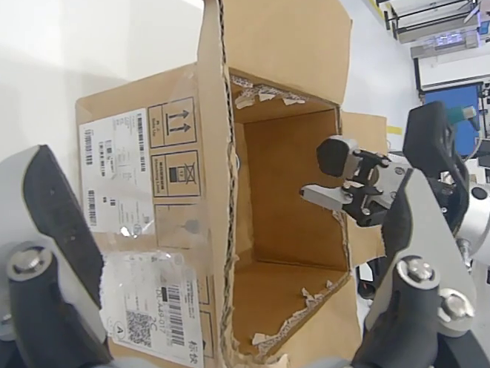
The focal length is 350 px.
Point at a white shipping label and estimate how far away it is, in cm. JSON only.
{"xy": [130, 214], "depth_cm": 28.8}
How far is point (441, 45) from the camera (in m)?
5.34
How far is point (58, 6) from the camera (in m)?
0.34
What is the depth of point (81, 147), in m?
0.34
